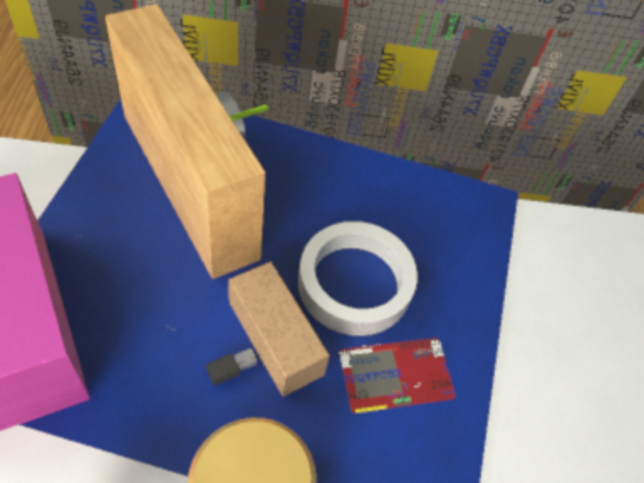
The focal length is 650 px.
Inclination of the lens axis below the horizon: 55 deg
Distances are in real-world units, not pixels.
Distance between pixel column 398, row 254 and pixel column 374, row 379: 11 cm
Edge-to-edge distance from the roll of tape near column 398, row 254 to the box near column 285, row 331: 2 cm
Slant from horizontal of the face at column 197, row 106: 0 deg
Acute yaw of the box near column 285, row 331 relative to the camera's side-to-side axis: 60 deg
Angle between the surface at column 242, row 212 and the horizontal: 90 deg
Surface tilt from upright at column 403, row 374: 90 deg
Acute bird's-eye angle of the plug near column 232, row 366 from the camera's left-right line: 28 deg
